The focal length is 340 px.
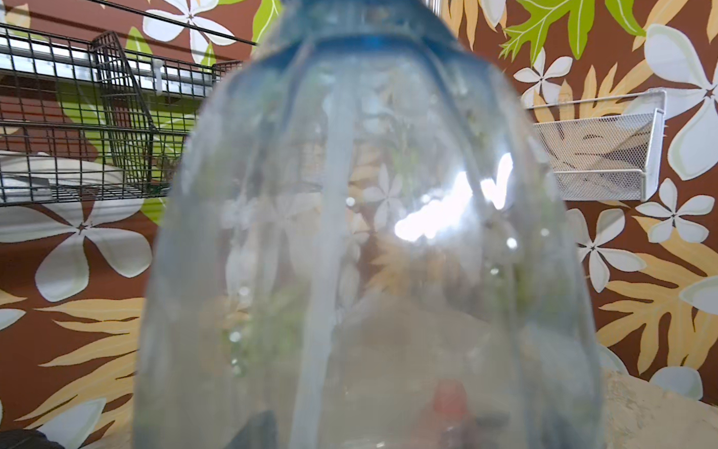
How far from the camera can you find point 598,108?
0.54m

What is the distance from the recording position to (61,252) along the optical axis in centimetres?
41.9

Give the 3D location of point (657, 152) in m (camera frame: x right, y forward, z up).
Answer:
(0.466, 0.475, 0.105)

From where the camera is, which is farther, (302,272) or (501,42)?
(501,42)

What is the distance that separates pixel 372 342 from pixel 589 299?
67.3cm

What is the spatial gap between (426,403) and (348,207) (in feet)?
0.13

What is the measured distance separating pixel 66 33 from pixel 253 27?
202mm

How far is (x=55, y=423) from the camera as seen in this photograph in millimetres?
435

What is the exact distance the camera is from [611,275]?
553mm

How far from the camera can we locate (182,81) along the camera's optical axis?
1.435 feet

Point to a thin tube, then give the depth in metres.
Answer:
(323, 281), 0.073 metres

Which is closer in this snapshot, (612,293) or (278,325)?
(278,325)

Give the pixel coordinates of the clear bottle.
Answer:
(372,254)

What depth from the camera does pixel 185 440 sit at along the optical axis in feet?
0.24

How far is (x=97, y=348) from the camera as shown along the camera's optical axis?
45.2cm

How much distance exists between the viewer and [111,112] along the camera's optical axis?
422mm

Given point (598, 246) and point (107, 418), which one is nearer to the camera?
point (107, 418)

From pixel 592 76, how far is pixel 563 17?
11.1 centimetres

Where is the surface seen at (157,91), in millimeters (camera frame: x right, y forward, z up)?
(-218, 424, 136)
